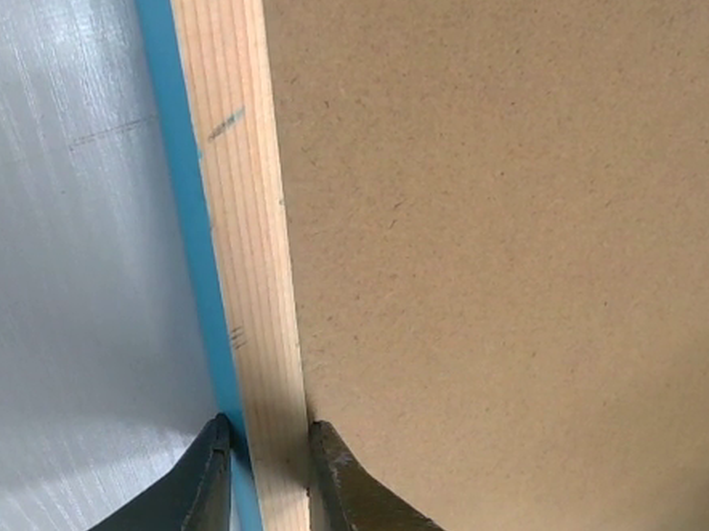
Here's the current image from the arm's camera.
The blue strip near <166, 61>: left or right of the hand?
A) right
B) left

B

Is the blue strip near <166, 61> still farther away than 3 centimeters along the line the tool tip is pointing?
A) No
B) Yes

A

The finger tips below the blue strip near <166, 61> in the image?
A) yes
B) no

A

